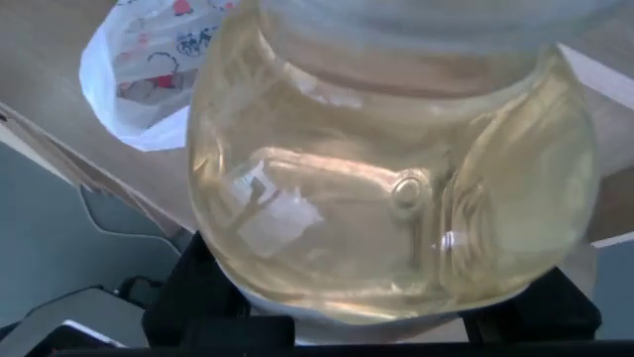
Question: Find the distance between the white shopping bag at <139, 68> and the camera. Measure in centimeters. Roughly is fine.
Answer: 48 centimeters

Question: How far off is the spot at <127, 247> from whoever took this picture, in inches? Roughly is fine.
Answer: 42 inches

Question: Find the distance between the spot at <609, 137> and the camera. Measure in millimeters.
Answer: 528 millimeters

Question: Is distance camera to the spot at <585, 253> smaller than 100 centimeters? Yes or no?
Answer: yes

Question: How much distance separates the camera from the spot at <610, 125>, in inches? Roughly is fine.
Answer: 20 inches

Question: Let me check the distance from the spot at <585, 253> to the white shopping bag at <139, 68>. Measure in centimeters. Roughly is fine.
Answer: 77 centimeters

